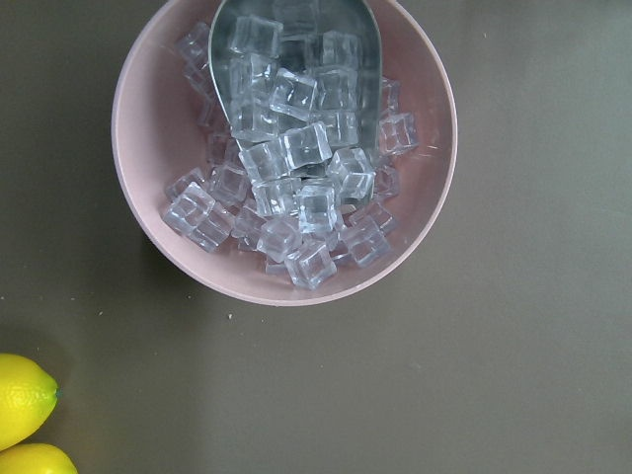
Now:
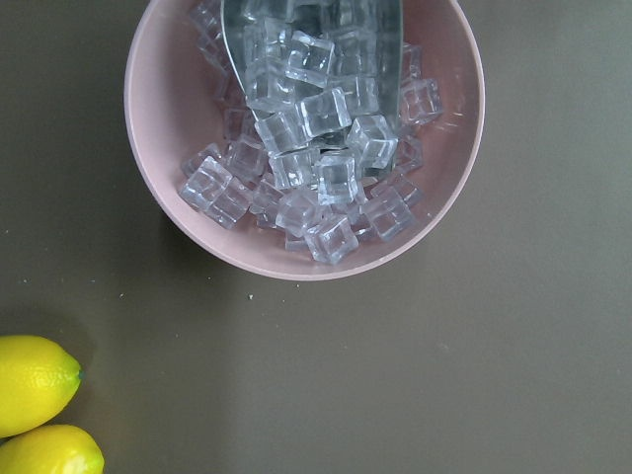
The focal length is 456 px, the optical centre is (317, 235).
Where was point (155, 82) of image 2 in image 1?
[142, 109]
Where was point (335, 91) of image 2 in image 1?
[317, 126]
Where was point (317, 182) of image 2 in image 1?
[298, 210]
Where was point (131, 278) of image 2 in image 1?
[111, 297]
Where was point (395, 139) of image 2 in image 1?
[373, 173]
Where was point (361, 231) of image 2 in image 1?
[339, 256]
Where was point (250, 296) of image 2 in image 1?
[229, 316]
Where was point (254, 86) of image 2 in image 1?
[239, 117]
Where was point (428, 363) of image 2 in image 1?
[401, 382]
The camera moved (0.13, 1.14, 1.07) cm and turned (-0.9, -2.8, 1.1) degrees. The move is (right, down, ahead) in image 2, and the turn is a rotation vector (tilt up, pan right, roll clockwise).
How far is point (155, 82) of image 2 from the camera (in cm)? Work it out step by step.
Same point in image 1: (142, 109)
Lens distortion: small
With the camera's turn undone = (142, 109) rotated by (0.9, 2.8, -1.1) degrees = (164, 107)
Parallax in y = 107 − 82 = 25 px
Pixels from centre = 107 − 235 = -128 px
Depth = (focal length × move down − pixels from centre × move ahead) ÷ parallax = (456 × 1.14 − (-128) × 1.07) ÷ 25 = (519.84 − (-136.96)) ÷ 25 = 656.8 ÷ 25 = 26.3 cm
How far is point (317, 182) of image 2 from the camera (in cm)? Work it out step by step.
Same point in image 1: (298, 210)
Lens distortion: small
With the camera's turn undone = (298, 210) rotated by (0.9, 2.8, -1.1) degrees = (320, 203)
Parallax in y = 203 − 182 = 21 px
Pixels from centre = 203 − 235 = -32 px
Depth = (focal length × move down − pixels from centre × move ahead) ÷ parallax = (456 × 1.14 − (-32) × 1.07) ÷ 21 = (519.84 − (-34.24)) ÷ 21 = 554.08 ÷ 21 = 26.4 cm
